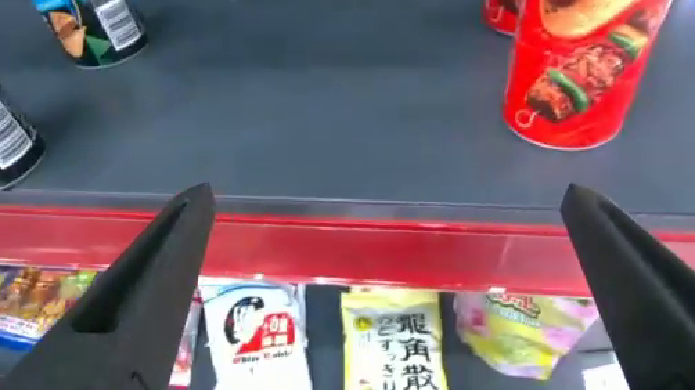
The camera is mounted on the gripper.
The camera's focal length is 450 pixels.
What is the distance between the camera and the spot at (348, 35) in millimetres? 378 mm
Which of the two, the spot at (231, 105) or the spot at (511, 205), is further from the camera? The spot at (231, 105)
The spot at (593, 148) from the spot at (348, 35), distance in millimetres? 210 mm
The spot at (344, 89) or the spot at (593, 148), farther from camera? The spot at (344, 89)
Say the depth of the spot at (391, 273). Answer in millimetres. 263 mm
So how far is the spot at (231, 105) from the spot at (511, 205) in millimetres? 201 mm
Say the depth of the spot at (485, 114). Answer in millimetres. 298 mm
